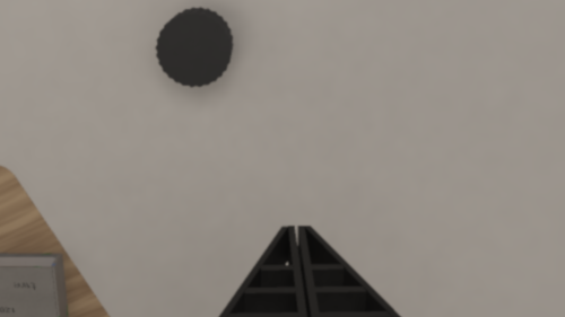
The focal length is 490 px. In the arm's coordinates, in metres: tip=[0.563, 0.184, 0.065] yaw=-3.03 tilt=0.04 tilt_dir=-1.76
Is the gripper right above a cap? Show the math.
Cap: at (194, 46)
Where the gripper would land: (272, 98)
Error right in the image ~ -0.038 m
Error up in the image ~ 0.033 m
Image right, in the arm's axes = (cos(yaw), sin(yaw)) = (cos(-3.03), sin(-3.03)) = (-0.994, -0.111)
Image up, in the arm's axes = (-sin(yaw), cos(yaw)) = (0.111, -0.994)
Move = error right * image right + error up * image up = -0.038 * (-0.994, -0.111) + 0.033 * (0.111, -0.994) = (0.041, -0.029) m
Target = tip + move = (0.563, 0.184) + (0.041, -0.029) = (0.604, 0.155) m
Distance to move = sqrt(0.041**2 + (-0.029)**2) = 0.050 m
Lined up (within 0.02 m)? 0.050 >= 0.02, so no
